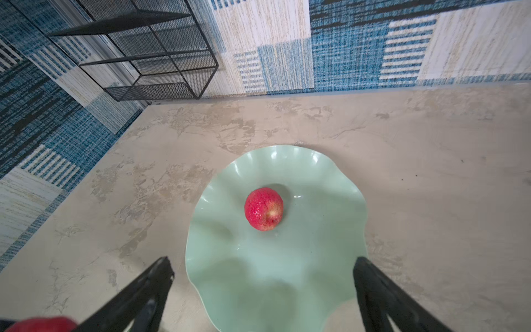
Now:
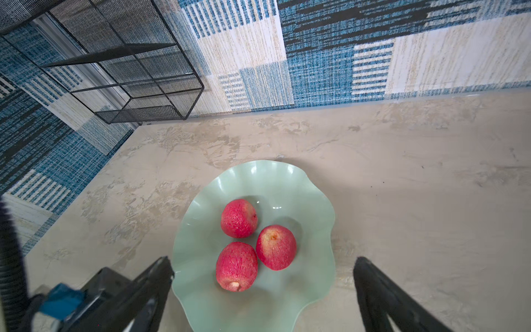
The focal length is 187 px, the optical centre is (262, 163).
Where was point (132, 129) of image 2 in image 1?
[141, 108]
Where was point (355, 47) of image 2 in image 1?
[391, 24]
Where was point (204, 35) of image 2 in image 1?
[221, 6]
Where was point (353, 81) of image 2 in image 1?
[383, 64]
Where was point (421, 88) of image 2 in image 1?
[461, 74]
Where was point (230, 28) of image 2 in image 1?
[250, 0]
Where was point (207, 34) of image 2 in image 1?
[225, 5]
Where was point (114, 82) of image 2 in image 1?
[123, 56]
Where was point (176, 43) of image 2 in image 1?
[191, 14]
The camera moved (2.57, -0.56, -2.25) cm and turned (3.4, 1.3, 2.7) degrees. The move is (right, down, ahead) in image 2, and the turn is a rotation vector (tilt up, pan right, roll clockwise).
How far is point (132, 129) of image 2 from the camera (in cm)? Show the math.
Same point in image 1: (141, 108)
Lens distortion: small
With the camera's turn undone = (141, 108) rotated by (-3.4, -1.3, -2.7) degrees = (135, 125)
Parallax in y = 125 - 129 = -4 px, too small to triangulate
Depth ~ 76.0 cm
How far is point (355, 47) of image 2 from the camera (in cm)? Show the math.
Same point in image 1: (391, 24)
Lens distortion: small, but non-square pixels can throw off triangulation
Depth ~ 38.3 cm
